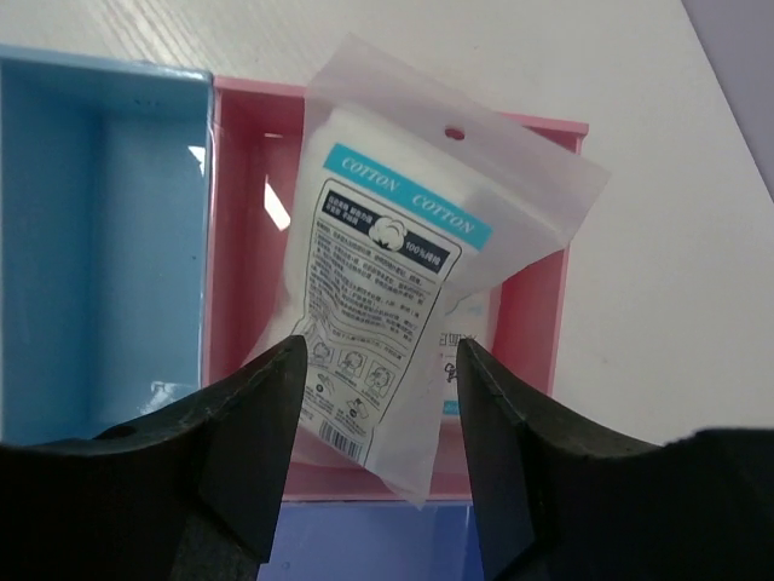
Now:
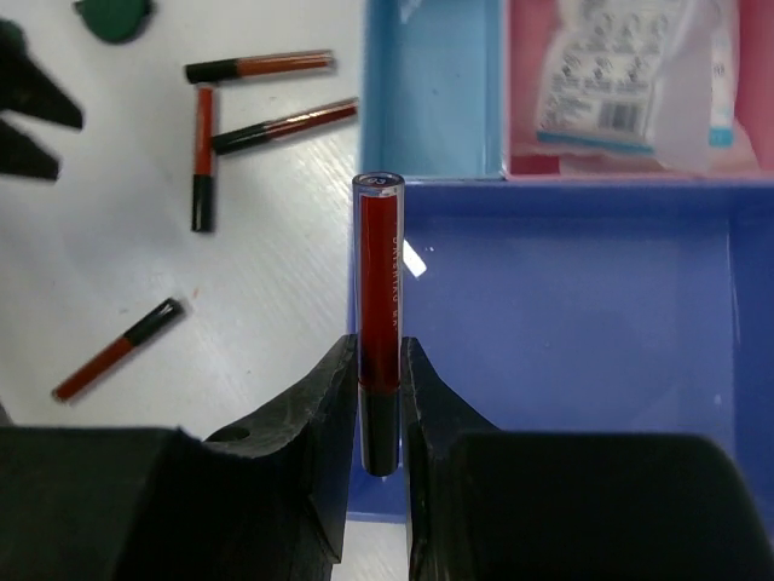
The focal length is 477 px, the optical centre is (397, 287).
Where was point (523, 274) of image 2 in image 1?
hidden
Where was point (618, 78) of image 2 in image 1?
[339, 407]
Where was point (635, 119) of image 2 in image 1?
[354, 452]
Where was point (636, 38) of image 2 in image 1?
[358, 377]
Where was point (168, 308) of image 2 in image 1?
out of view
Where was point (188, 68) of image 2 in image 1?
out of view
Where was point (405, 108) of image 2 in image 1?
[122, 293]
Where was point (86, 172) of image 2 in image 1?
out of view
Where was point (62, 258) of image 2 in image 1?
out of view
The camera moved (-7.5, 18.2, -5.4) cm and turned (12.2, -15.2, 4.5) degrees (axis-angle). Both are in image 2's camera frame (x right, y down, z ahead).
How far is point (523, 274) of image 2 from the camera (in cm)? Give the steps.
Match in image 1: hidden, so can't triangulate
Estimated depth ≈ 29.5 cm
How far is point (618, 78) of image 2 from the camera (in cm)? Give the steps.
Match in image 1: (339, 407)
Lens distortion: small
Corrected for the turn = (339, 407) rotated by (-12.2, 15.2, -4.5) degrees = (482, 524)
Shift in y = 524 - 78 = 446 px
Pixels from centre = 524 - 287 = 237 px
Depth = (focal length * move down - pixels from centre * move ahead) / shift = (477 * 18.2 - 237 * (-5.4)) / 446 = (8681.4 - (-1279.8)) / 446 = 9961.2 / 446 = 22.3 cm
